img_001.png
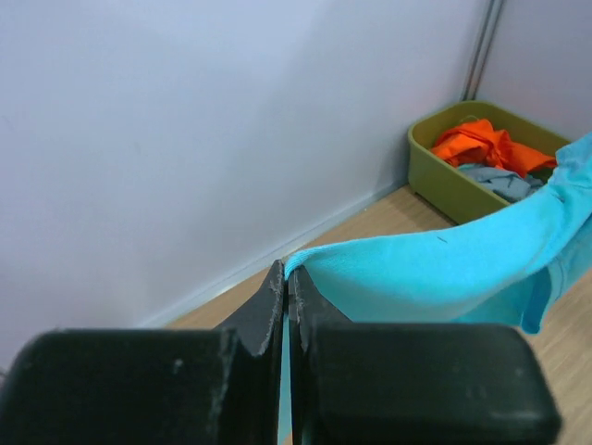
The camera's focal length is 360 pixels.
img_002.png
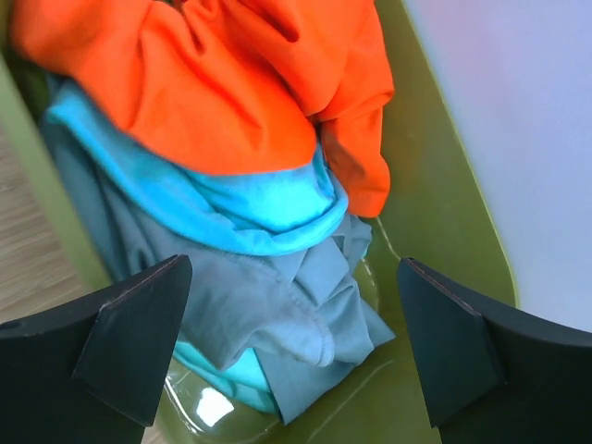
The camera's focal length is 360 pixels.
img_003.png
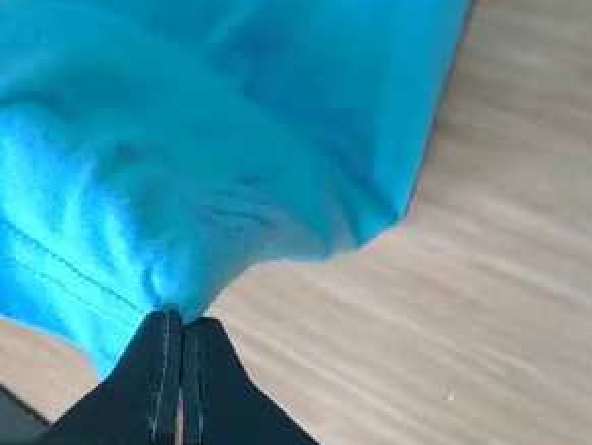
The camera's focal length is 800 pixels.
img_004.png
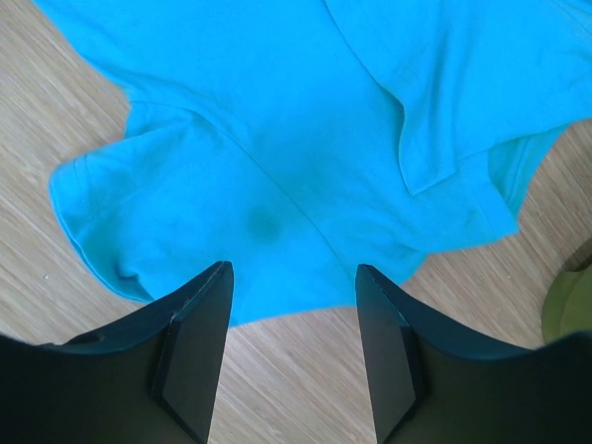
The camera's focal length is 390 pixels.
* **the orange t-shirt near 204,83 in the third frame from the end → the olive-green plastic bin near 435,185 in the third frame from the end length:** 212 millimetres
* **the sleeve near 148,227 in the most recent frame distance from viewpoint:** 248 millimetres
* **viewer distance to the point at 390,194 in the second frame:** 350 millimetres
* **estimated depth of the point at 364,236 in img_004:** 269 millimetres
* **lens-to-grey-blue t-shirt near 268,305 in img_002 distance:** 225 millimetres
